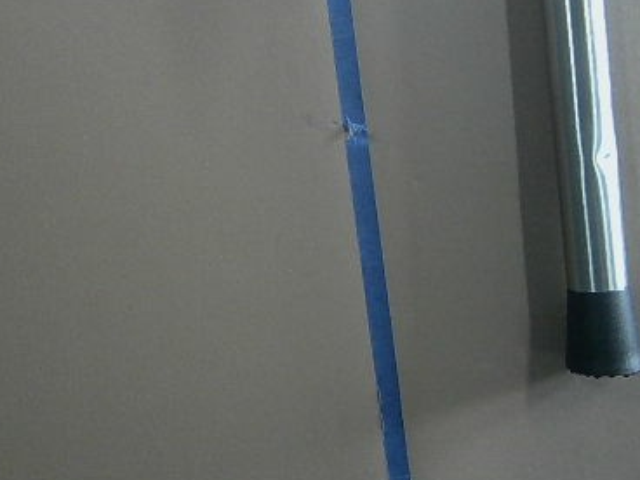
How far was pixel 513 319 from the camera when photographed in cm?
36.1

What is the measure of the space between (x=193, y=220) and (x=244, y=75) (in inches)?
2.62

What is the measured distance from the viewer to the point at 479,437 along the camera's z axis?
36.9 centimetres

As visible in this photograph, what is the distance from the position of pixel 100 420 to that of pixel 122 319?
0.153 feet

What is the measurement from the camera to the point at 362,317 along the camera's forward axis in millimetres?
360

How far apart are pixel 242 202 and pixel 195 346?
6.7 centimetres

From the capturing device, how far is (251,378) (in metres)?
0.364

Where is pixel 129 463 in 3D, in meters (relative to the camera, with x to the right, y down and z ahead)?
(-0.085, 0.099, 0.369)

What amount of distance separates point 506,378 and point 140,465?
16.8cm

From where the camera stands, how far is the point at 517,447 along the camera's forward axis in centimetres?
37.0

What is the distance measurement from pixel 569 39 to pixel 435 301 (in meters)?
0.125

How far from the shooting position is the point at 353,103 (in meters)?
0.346

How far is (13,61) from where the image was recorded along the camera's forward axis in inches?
13.43

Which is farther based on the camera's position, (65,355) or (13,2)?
(65,355)

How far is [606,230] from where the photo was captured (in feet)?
1.103

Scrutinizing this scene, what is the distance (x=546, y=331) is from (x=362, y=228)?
0.306 feet

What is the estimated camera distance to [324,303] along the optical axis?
0.359m

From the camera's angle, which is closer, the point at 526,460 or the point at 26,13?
the point at 26,13

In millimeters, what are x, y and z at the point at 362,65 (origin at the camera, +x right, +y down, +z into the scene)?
(18, -75, 343)

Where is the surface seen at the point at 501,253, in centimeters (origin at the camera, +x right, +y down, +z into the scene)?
(7.9, 0.6, 35.7)

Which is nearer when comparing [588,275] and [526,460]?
[588,275]
